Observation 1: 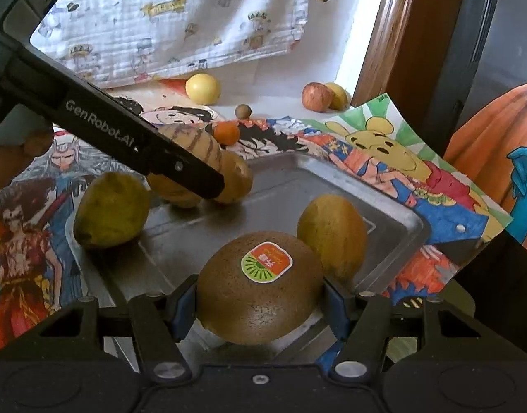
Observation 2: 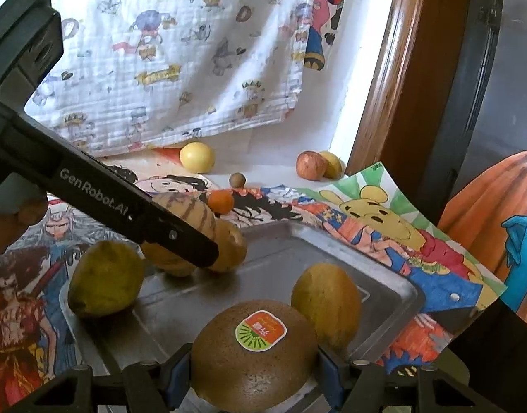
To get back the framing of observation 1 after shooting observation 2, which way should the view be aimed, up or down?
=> down
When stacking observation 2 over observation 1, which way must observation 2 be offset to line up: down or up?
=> up
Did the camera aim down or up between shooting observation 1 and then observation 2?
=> up
